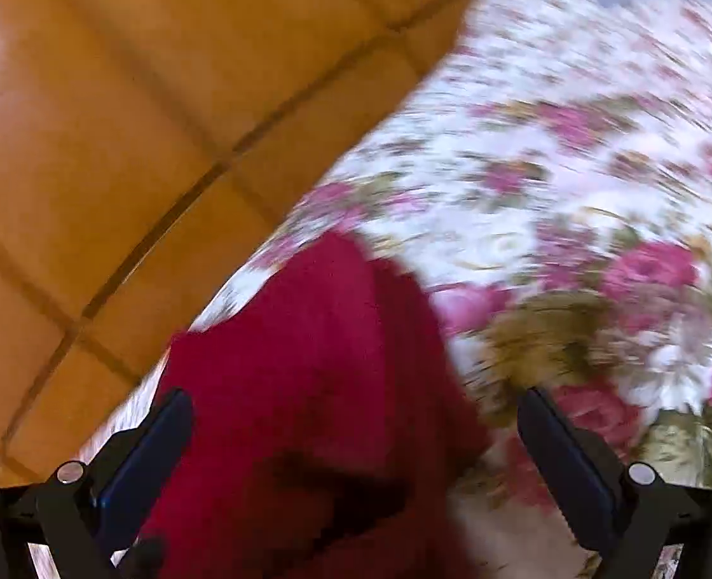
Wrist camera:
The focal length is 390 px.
Input: From this vantage point, how far off is the quilt @ (641, 238)?
Output: The depth is 19.8cm.
Input: From this vantage point, how far off is the spot at pixel (583, 150)?
Output: The depth is 28.8cm.
Input: From this vantage point, how far off is the spot at pixel (569, 226)?
Output: The depth is 24.7cm.
Input: From this vantage point, how far off is the spot at pixel (387, 0)?
Output: The depth is 59.6cm.
Input: From this vantage point, how far off is the spot at pixel (189, 200)?
Output: The depth is 57.5cm.
Input: From this vantage point, how far off is the spot at pixel (349, 208)?
Output: The depth is 49.4cm.
